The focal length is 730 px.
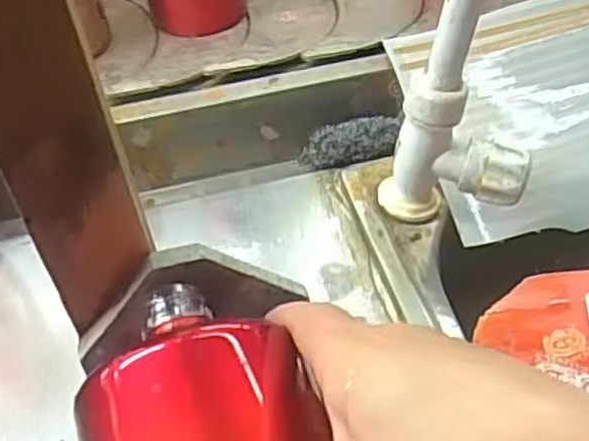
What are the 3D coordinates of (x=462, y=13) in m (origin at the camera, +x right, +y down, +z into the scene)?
(0.084, -0.104, 0.365)

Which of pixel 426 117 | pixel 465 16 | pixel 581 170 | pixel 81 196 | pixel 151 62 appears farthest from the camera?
pixel 151 62

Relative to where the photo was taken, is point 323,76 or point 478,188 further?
point 323,76

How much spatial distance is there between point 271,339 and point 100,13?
0.390 m

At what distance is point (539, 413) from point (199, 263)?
151 mm

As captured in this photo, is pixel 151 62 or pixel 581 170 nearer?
pixel 581 170

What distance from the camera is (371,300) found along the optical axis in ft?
1.390

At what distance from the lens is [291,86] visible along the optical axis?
0.509 meters

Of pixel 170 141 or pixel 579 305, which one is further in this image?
pixel 170 141

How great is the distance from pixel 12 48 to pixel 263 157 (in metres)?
0.327

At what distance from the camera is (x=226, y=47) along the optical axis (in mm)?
565

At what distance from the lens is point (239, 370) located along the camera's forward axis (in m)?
0.252

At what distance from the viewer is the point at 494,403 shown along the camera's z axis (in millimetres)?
183

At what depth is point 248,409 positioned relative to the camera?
0.246 m

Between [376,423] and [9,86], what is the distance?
5.98 inches

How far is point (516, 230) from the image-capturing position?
1.548ft

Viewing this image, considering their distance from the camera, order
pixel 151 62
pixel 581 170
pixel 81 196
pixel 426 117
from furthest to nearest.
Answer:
pixel 151 62 → pixel 581 170 → pixel 426 117 → pixel 81 196

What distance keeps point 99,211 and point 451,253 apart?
0.816ft

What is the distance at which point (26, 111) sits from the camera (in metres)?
0.241

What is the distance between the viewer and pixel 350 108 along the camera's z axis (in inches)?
20.86

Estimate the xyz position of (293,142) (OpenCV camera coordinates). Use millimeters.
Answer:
(-1, -57, 543)

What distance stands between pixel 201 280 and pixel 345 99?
10.55 inches

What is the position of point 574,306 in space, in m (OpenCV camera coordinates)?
(0.152, 0.047, 0.392)
